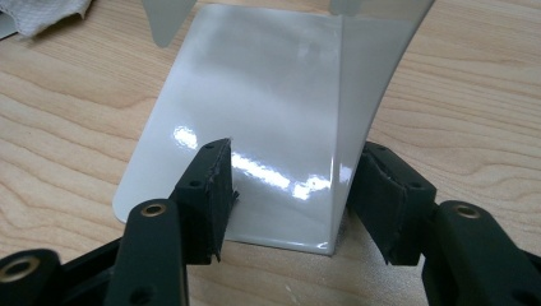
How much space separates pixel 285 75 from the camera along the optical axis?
0.458 feet

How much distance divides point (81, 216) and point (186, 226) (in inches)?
2.52

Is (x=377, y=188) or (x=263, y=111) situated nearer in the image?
(x=377, y=188)

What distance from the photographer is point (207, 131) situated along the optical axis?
4.89 inches

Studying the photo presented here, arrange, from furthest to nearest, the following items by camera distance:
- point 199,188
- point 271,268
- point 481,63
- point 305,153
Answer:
point 481,63 > point 305,153 > point 271,268 > point 199,188

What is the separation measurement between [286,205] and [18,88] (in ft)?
0.487

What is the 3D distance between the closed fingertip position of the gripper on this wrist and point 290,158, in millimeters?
6

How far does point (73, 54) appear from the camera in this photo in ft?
0.501

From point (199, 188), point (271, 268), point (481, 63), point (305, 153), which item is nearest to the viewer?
point (199, 188)

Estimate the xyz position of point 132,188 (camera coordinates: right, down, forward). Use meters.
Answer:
(-0.056, 0.014, 0.112)

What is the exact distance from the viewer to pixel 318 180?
112 mm

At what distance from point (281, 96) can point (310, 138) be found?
0.027 meters

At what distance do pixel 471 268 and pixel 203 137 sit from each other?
0.103 metres

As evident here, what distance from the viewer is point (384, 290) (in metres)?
0.092

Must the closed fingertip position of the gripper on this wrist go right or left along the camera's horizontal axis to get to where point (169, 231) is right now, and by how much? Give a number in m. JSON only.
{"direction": "left", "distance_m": 0.030}

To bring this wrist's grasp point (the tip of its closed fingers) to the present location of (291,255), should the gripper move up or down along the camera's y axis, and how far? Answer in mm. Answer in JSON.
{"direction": "down", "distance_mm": 30}

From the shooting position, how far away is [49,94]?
0.138 meters

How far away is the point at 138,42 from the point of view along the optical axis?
156mm

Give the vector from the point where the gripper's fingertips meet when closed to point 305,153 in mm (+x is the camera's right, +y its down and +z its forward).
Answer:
(6, -6, 6)

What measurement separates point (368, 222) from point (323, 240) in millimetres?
21

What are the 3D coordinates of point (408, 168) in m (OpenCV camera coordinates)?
(0.038, 0.004, 0.076)

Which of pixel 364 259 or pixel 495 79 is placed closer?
pixel 364 259

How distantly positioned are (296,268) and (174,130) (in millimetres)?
78

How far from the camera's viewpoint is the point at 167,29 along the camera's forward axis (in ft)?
0.503

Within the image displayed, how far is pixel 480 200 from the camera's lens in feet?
0.351

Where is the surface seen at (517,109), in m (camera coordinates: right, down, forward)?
(0.116, -0.021, 0.129)

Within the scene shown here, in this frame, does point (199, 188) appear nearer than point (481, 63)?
Yes
